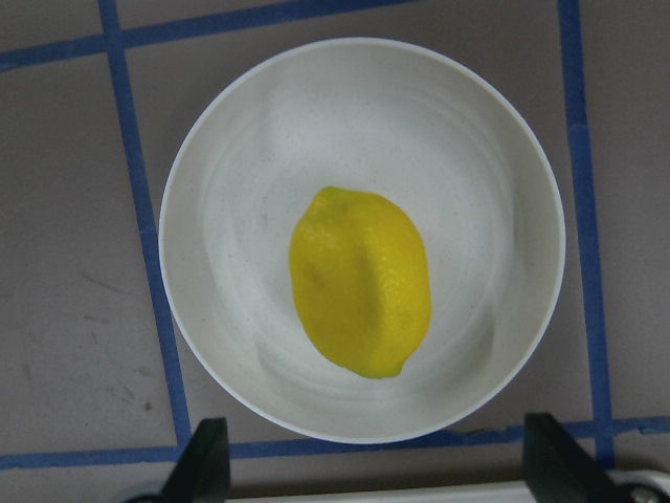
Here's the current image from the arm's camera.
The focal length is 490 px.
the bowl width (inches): 7.8
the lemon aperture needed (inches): 2.4
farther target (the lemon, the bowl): bowl
